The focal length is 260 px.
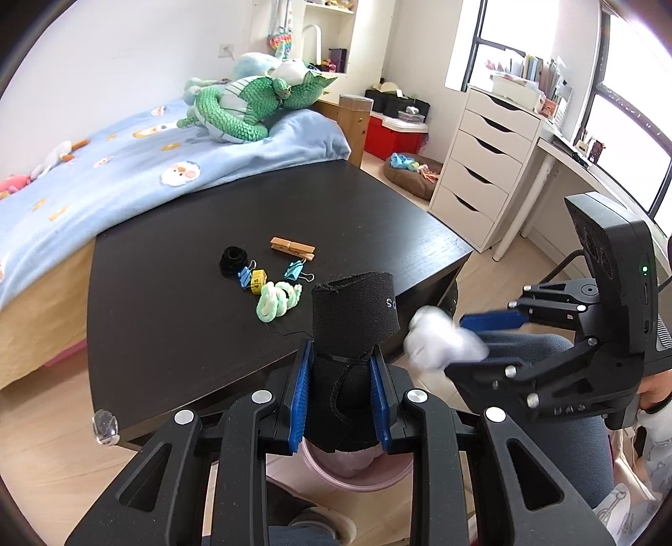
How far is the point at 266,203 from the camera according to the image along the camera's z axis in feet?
1.372

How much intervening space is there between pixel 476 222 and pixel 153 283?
1.172m

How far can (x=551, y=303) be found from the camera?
0.147 metres

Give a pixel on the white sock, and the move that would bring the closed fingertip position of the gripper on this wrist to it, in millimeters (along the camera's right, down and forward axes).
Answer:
[437, 342], offset (70, 7, 40)

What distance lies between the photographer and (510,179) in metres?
0.793

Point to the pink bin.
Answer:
(357,479)

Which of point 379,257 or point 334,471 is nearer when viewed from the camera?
point 379,257

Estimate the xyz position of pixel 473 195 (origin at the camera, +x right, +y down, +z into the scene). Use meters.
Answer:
(0.590, -0.387, 0.976)

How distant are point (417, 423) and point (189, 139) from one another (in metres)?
0.882

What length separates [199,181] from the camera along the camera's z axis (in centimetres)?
41.9

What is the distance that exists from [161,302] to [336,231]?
266 millimetres

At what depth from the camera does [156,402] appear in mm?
185

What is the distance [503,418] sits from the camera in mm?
61

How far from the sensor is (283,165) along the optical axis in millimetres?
518

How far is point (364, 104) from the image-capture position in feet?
1.672

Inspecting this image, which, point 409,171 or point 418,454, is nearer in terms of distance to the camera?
point 418,454

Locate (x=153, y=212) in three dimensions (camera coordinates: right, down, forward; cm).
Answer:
(-34.6, -13.4, 37.7)

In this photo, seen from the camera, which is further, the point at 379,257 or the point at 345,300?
the point at 379,257

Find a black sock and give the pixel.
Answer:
(353,311)

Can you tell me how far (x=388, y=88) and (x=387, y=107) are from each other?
7.54 inches
